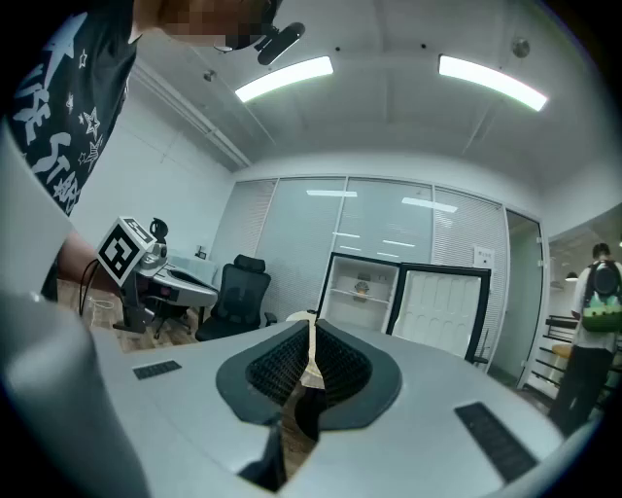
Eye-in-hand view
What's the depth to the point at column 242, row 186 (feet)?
8.6 feet
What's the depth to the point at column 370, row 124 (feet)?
6.3 feet
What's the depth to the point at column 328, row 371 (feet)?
0.3 feet
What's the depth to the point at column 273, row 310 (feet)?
5.8 feet
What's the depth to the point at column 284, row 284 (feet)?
5.9 feet
